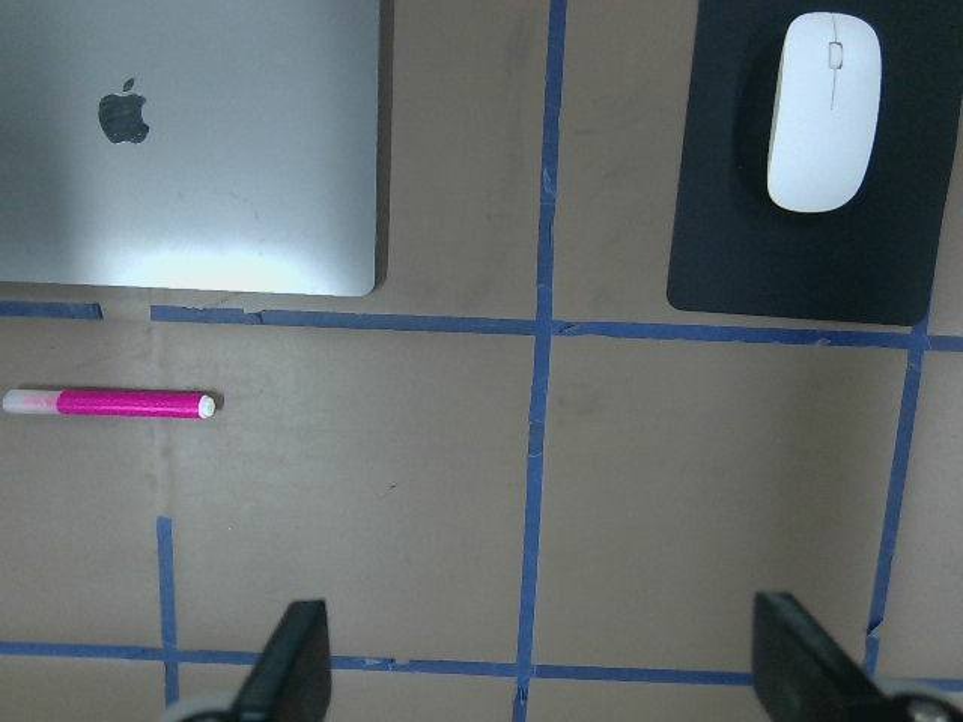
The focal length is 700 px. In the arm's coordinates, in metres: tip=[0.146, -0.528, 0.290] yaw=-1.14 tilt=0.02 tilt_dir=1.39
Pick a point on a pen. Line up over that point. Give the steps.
Pen: pixel (110, 403)
Where the gripper would land: (510, 403)
Error right in the picture ~ -0.254 m
Error up in the picture ~ 0.008 m
Picture right, in the arm's axes = (cos(yaw), sin(yaw)) = (cos(-1.14), sin(-1.14)) = (0.418, -0.909)
Picture up, in the arm's axes = (-sin(yaw), cos(yaw)) = (0.909, 0.418)
Move = error right * picture right + error up * picture up = -0.254 * (0.418, -0.909) + 0.008 * (0.909, 0.418) = (-0.099, 0.234) m
New position = tip + move = (0.146, -0.528) + (-0.099, 0.234) = (0.047, -0.294) m
Distance to move = sqrt((-0.099)**2 + 0.234**2) = 0.254 m
Lined up before the move (within 0.02 m)? 0.254 >= 0.02, so no
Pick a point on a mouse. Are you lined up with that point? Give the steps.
Mouse: pixel (823, 110)
Where the gripper would land: (510, 403)
Error right in the picture ~ 0.183 m
Error up in the picture ~ 0.170 m
Picture right, in the arm's axes = (cos(yaw), sin(yaw)) = (cos(-1.14), sin(-1.14)) = (0.418, -0.909)
Picture up, in the arm's axes = (-sin(yaw), cos(yaw)) = (0.909, 0.418)
Move = error right * picture right + error up * picture up = 0.183 * (0.418, -0.909) + 0.170 * (0.909, 0.418) = (0.231, -0.095) m
New position = tip + move = (0.146, -0.528) + (0.231, -0.095) = (0.377, -0.623) m
Distance to move = sqrt(0.231**2 + (-0.095)**2) = 0.250 m
Lined up (within 0.02 m)? 0.250 >= 0.02, so no
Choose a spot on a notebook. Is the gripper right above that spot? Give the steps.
Notebook: pixel (197, 136)
Where the gripper would land: (510, 403)
Error right in the picture ~ -0.183 m
Error up in the picture ~ 0.170 m
Picture right, in the arm's axes = (cos(yaw), sin(yaw)) = (cos(-1.14), sin(-1.14)) = (0.418, -0.909)
Picture up, in the arm's axes = (-sin(yaw), cos(yaw)) = (0.909, 0.418)
Move = error right * picture right + error up * picture up = -0.183 * (0.418, -0.909) + 0.170 * (0.909, 0.418) = (0.078, 0.237) m
New position = tip + move = (0.146, -0.528) + (0.078, 0.237) = (0.224, -0.291) m
Distance to move = sqrt(0.078**2 + 0.237**2) = 0.250 m
Lined up (within 0.02 m)? 0.250 >= 0.02, so no
